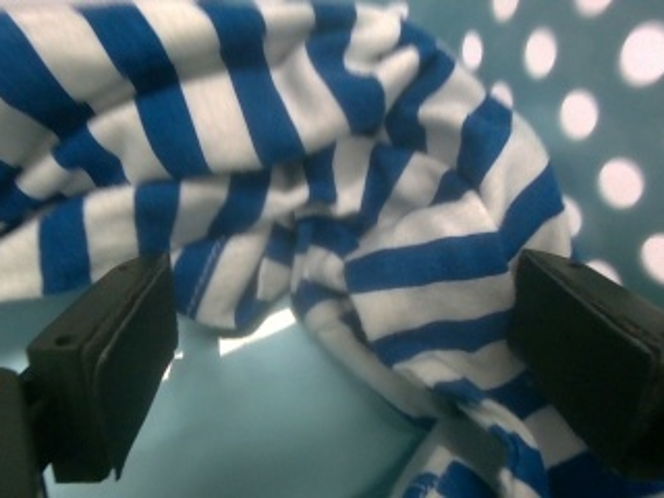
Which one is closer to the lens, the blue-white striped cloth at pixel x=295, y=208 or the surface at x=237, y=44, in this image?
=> The surface at x=237, y=44
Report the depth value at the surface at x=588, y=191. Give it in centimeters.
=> 8.7 cm
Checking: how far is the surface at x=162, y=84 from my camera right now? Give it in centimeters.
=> 8.4 cm
